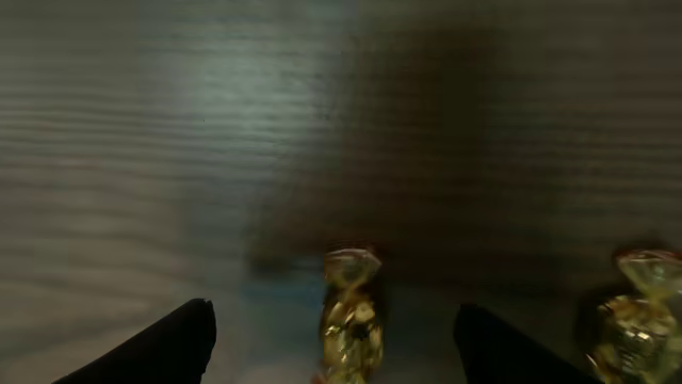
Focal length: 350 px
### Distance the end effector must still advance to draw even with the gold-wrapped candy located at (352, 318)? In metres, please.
0.006 m.

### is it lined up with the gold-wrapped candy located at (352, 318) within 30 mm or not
Yep.

